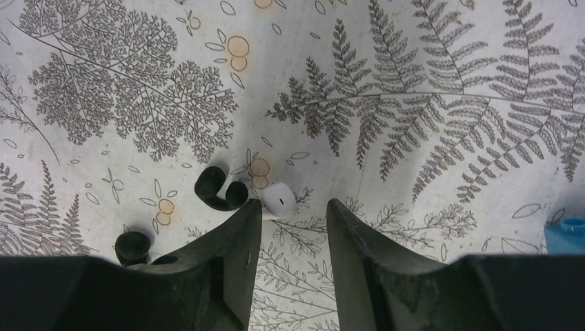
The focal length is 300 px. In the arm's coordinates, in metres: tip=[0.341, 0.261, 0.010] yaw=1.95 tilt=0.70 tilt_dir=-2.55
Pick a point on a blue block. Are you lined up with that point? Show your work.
Blue block: at (566, 234)
Spot straight below the gripper: (295, 202)
Error right in the picture ~ 0.120 m
Error up in the picture ~ -0.006 m
Picture right, in the arm's axes = (cos(yaw), sin(yaw)) = (cos(1.95), sin(1.95)) = (-0.370, 0.929)
Picture up, in the arm's axes = (-sin(yaw), cos(yaw)) = (-0.929, -0.370)
Move = error right * picture right + error up * picture up = 0.120 * (-0.370, 0.929) + (-0.006) * (-0.929, -0.370) = (-0.039, 0.114) m
Goal = tip + move = (0.341, 0.261) + (-0.039, 0.114) = (0.302, 0.375) m
Length of the move = sqrt((-0.039)**2 + 0.114**2) = 0.120 m
Lined up (within 0.02 m)? 0.120 >= 0.02, so no
